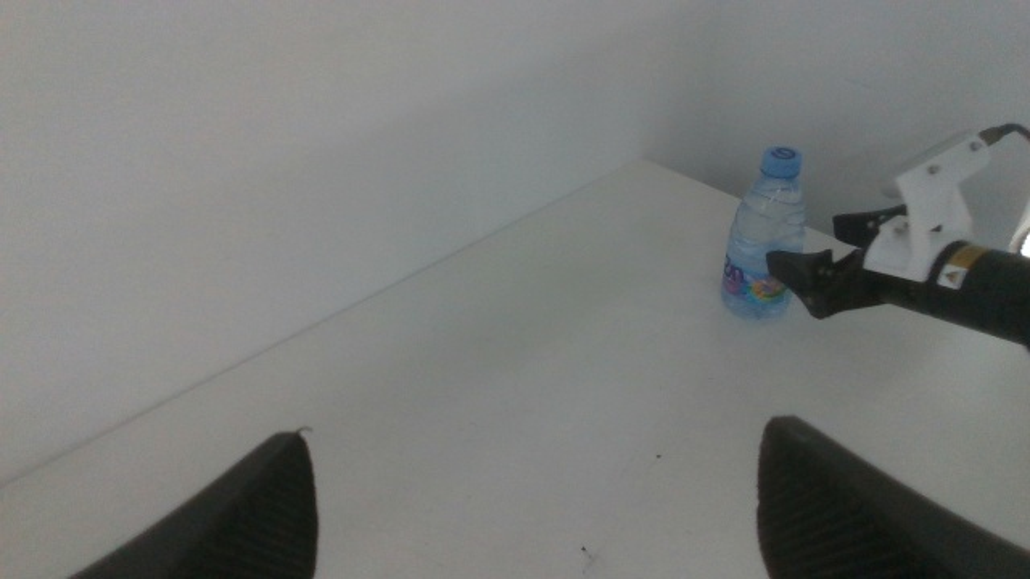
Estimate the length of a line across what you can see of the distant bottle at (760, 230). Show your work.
Physical size ≈ 6.4 cm
Edge pixels: (730, 225), (803, 239)
Size in the image = √((803 - 730)² + (239 - 225)²) = 74 px
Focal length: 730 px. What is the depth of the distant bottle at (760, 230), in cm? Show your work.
Depth = focal length × physical size / size in the image = 730 × 6.4 / 74 = 63.1 cm
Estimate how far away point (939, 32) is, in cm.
74.3
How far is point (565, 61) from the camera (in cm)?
81.1
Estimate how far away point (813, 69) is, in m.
0.877
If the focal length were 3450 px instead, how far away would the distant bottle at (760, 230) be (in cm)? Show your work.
Depth = focal length × physical size / size in the image = 3450 × 6.4 / 74 = 298.4 cm
